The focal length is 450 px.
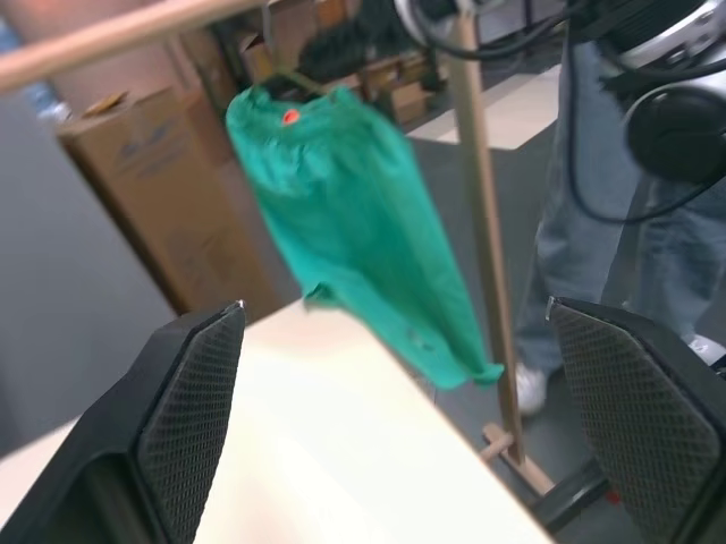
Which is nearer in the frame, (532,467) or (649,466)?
(649,466)

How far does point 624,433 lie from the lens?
0.075 m

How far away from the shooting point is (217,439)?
0.083 metres

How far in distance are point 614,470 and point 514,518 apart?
0.738 feet

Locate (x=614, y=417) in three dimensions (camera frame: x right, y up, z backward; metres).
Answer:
(0.044, -0.025, -0.078)

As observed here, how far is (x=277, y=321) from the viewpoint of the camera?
47.7cm

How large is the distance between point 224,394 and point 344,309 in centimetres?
36.8

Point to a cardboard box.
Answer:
[146, 193]

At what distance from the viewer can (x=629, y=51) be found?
280 millimetres

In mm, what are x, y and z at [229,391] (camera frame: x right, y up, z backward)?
(-27, -24, -92)

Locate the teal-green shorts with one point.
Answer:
[351, 215]

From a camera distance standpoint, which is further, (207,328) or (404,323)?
(404,323)

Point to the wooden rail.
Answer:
(115,33)

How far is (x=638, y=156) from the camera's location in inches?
11.73

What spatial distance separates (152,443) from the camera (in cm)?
6.1

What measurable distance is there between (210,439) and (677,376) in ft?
0.248

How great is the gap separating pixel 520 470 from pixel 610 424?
107.0 centimetres

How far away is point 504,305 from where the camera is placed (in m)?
0.729

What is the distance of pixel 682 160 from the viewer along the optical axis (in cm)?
28.0

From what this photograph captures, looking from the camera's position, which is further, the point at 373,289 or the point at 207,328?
the point at 373,289
